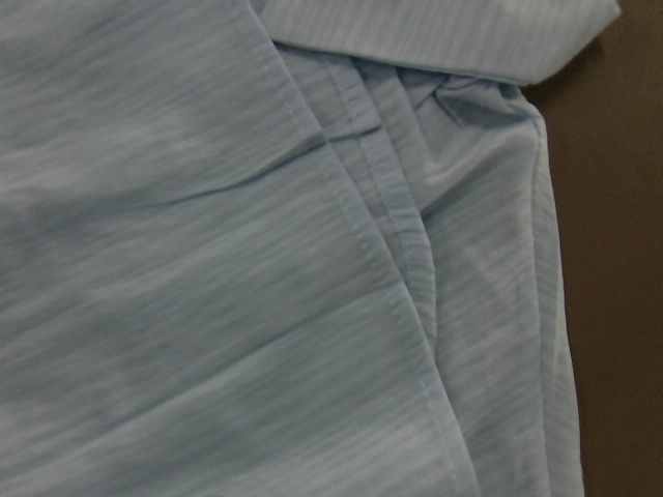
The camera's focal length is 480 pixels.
The estimated depth of pixel [469, 468] from the camera is 0.15 meters.
From the lens, pixel [410, 467] is about 0.16 meters away.
Relative to the camera, pixel [134, 363] sits at a depth of 0.16 meters.
